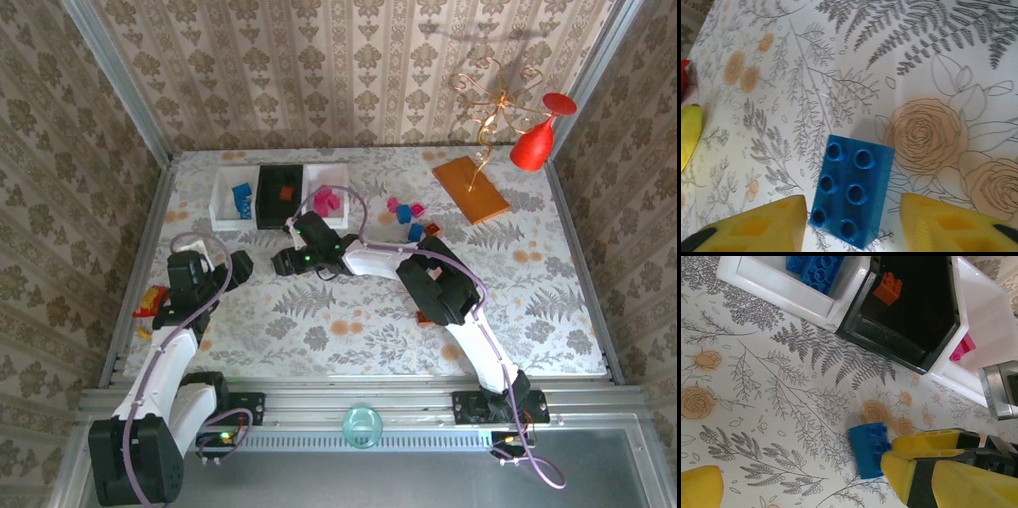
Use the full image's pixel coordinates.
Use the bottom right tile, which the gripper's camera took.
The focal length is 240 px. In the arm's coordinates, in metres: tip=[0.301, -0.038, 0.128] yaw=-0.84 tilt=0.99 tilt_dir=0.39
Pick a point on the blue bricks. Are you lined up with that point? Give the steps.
Blue bricks: at (815, 264)
Going straight down, the gripper lands at: (759, 490)
Error right in the image ≈ 0.027 m
Error up in the image ≈ 0.225 m
Image right, in the arm's axes = (cos(yaw), sin(yaw)) = (cos(-0.84), sin(-0.84)) = (0.667, -0.745)
Image up, in the arm's axes = (-sin(yaw), cos(yaw)) = (0.745, 0.667)
Move = error right × image right + error up × image up = 0.027 × (0.667, -0.745) + 0.225 × (0.745, 0.667) = (0.186, 0.130) m
Target = tip + move = (0.301, -0.038) + (0.186, 0.130) = (0.487, 0.092) m
Distance to move = √(0.186² + 0.130²) = 0.227 m
Lined up (within 0.02 m)? 0.227 ≥ 0.02, so no
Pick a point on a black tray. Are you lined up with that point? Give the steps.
Black tray: at (894, 341)
Going straight down, the gripper lands at: (759, 490)
Error right in the image ≈ 0.121 m
Error up in the image ≈ 0.150 m
Image right, in the arm's axes = (cos(yaw), sin(yaw)) = (cos(-0.84), sin(-0.84)) = (0.667, -0.745)
Image up, in the arm's axes = (-sin(yaw), cos(yaw)) = (0.745, 0.667)
Move = error right × image right + error up × image up = 0.121 × (0.667, -0.745) + 0.150 × (0.745, 0.667) = (0.192, 0.010) m
Target = tip + move = (0.301, -0.038) + (0.192, 0.010) = (0.493, -0.028) m
Distance to move = √(0.192² + 0.010²) = 0.192 m
Lined up (within 0.02 m)? 0.192 ≥ 0.02, so no
